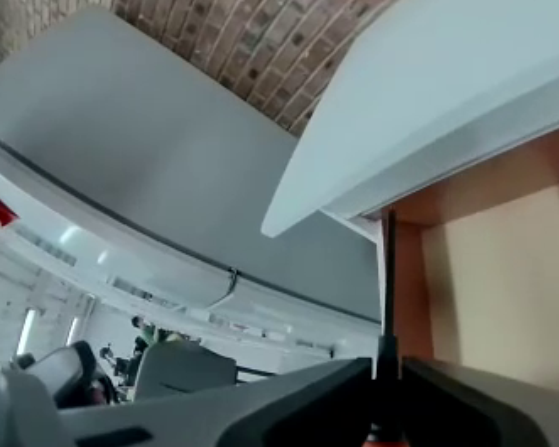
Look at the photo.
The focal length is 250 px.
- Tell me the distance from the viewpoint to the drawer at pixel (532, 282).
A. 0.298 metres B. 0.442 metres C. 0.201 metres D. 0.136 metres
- C.
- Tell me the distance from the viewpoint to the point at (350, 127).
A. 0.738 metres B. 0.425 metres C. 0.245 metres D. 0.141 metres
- C.
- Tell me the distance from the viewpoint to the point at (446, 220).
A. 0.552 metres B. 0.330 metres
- B.
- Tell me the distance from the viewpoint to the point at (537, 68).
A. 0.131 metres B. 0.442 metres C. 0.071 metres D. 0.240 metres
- C.
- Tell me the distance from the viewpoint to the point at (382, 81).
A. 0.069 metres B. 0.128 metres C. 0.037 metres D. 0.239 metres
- D.
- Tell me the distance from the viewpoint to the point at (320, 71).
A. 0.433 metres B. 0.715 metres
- B.
